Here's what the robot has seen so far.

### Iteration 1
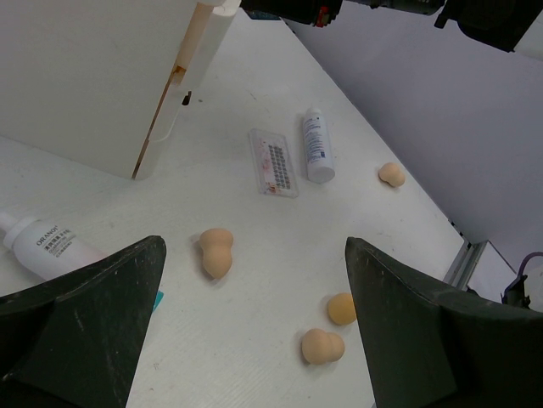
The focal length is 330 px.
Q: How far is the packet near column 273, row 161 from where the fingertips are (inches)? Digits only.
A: 16

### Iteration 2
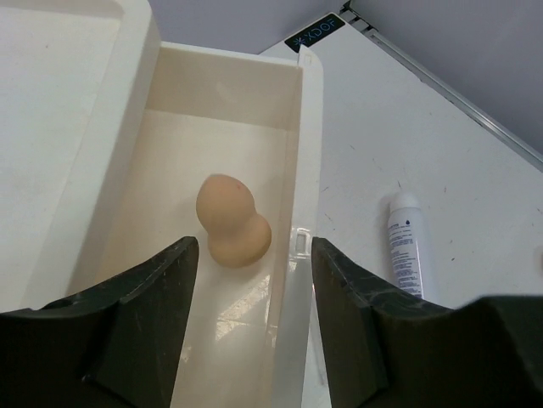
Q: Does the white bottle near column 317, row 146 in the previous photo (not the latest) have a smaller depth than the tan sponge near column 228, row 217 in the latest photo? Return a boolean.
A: False
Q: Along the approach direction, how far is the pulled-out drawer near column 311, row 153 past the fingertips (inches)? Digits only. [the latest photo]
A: 2
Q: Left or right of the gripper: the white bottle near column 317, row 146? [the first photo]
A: right
